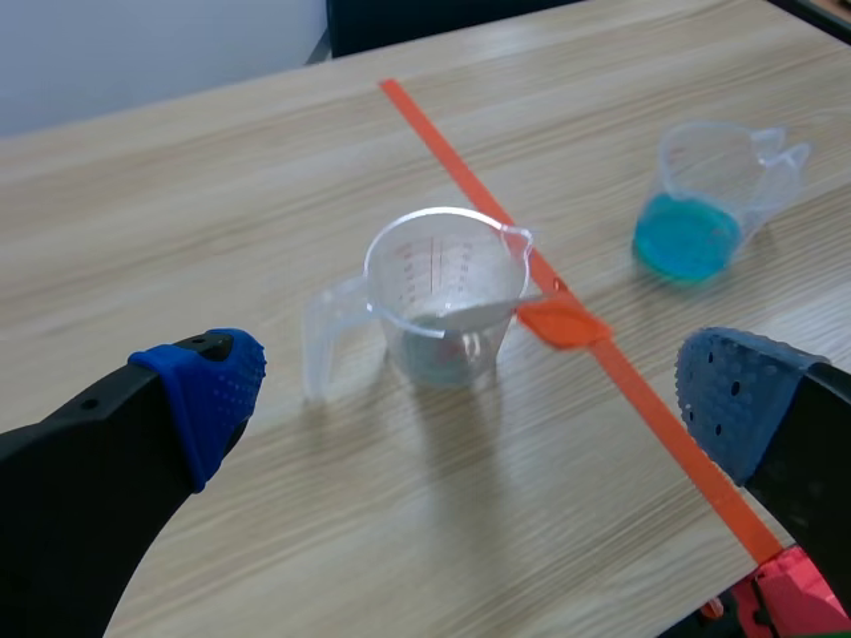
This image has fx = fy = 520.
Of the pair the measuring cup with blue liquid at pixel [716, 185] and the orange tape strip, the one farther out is the measuring cup with blue liquid.
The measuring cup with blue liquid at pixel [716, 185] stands 9 centimetres high.
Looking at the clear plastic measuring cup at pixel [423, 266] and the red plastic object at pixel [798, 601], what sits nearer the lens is the red plastic object.
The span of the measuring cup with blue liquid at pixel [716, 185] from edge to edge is 8 centimetres.
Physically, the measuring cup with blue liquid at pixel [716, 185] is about 11 centimetres in length.
